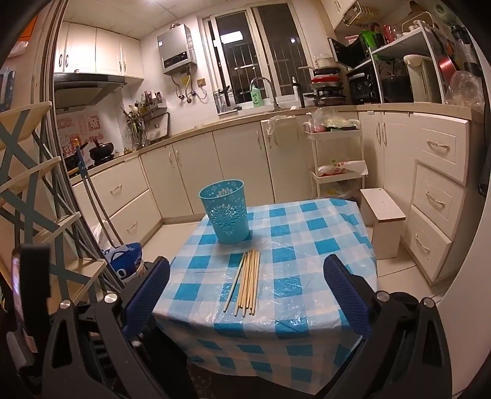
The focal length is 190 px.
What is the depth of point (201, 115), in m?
1.815
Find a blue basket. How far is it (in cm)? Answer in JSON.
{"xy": [224, 198], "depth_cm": 47.9}
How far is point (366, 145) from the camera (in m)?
1.114
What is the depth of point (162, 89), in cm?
169.9
